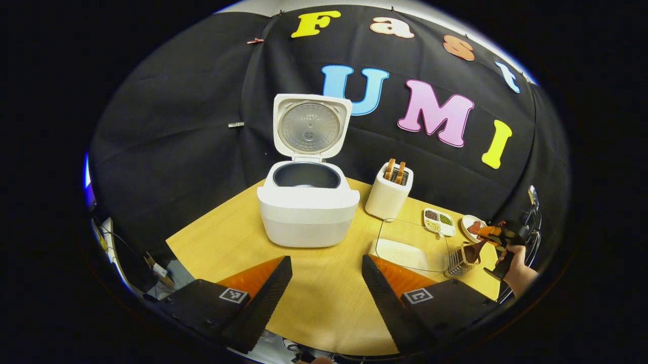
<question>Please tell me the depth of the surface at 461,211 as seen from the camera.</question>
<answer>From where the picture was taken, the surface at 461,211 is about 63.6 centimetres away.</answer>
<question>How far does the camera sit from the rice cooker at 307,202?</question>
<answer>Measured from the camera, the rice cooker at 307,202 is 30.3 centimetres away.</answer>
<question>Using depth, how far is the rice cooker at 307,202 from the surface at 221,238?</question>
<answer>The distance separating the rice cooker at 307,202 and the surface at 221,238 is roughly 31.2 centimetres.</answer>
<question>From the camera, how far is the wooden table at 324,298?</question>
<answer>The depth of the wooden table at 324,298 is 27.8 centimetres.</answer>
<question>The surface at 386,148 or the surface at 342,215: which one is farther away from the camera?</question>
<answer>Looking at the surface at 386,148 and the surface at 342,215, the one further back is the surface at 386,148.</answer>
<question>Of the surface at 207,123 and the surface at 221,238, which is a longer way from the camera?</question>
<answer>Of the surface at 207,123 and the surface at 221,238, the more remote from the camera is the surface at 207,123.</answer>
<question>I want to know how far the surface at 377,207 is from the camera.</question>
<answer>The estimated depth of the surface at 377,207 from the camera is 52.7 centimetres.</answer>
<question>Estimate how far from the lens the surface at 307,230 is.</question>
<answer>The surface at 307,230 appears at a camera distance of 33.6 centimetres.</answer>
